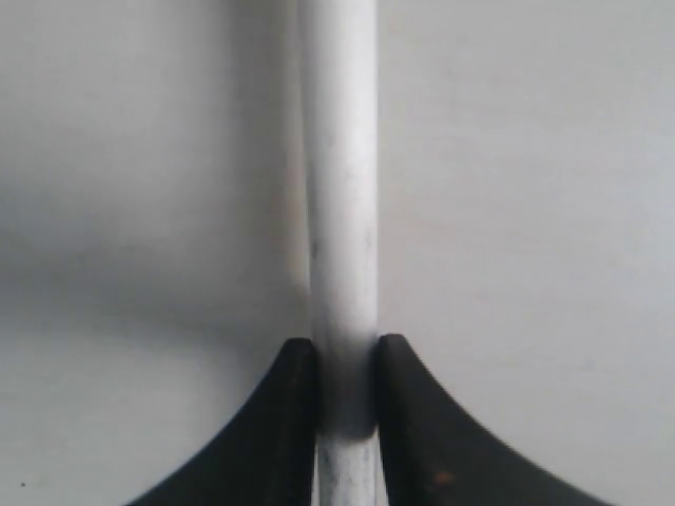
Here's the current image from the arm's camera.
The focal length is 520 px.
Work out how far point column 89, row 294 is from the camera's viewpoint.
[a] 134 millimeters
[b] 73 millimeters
a
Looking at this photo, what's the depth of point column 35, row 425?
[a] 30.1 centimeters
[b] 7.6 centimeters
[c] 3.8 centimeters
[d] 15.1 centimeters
d
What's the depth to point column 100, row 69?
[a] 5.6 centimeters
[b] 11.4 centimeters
b
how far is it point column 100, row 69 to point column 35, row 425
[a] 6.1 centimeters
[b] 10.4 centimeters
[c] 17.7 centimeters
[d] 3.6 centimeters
b
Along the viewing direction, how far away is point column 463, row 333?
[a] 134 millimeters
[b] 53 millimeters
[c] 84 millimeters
a
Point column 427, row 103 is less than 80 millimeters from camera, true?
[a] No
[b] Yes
a
